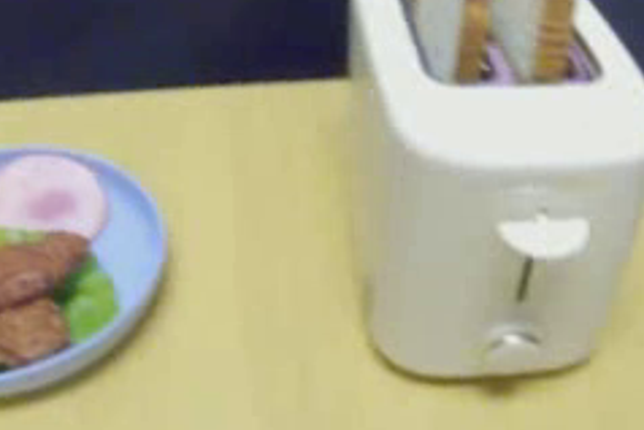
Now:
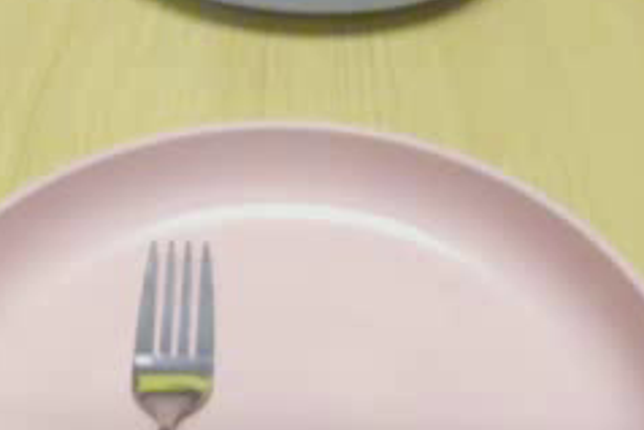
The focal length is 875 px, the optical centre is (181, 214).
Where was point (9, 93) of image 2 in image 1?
out of view
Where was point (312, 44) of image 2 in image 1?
out of view
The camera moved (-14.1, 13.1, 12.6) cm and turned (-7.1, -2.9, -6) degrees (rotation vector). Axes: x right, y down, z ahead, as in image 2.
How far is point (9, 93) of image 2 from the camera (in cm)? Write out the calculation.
Match in image 1: out of view, so can't triangulate
Estimated depth ≈ 30.7 cm
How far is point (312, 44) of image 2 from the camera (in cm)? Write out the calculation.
Match in image 1: out of view, so can't triangulate
Estimated depth ≈ 32.6 cm
